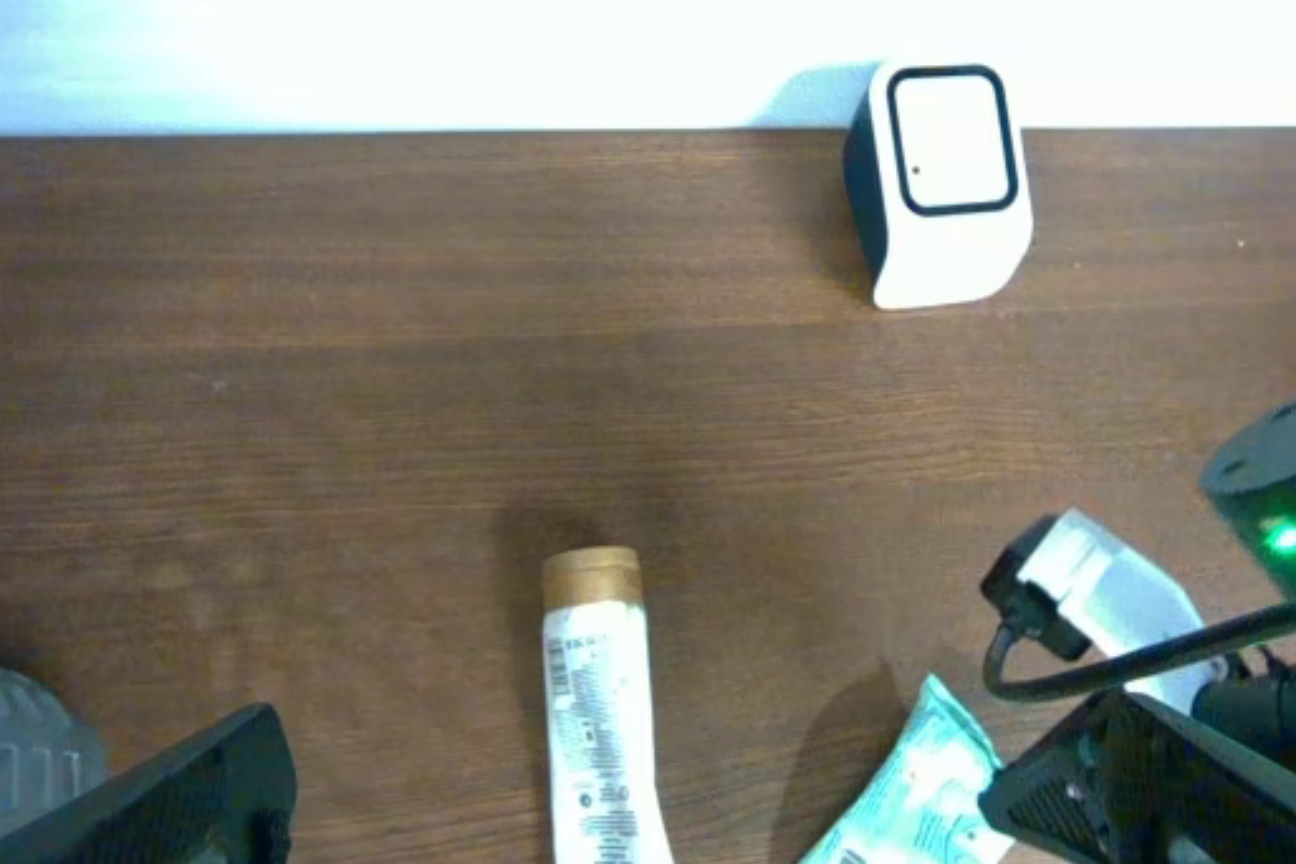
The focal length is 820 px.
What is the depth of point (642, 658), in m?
0.377
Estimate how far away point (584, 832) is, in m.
0.356
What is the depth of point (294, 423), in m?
0.436
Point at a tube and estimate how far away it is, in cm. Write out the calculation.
Location: (612, 850)
Edges: (548, 736), (651, 726)
Size in the image = √((651 − 548)² + (736 − 726)²) = 103 px
Physical size ≈ 4.8 cm
Depth = focal length × physical size ÷ size in the image = 820 × 4.8 ÷ 103 = 38.2 cm
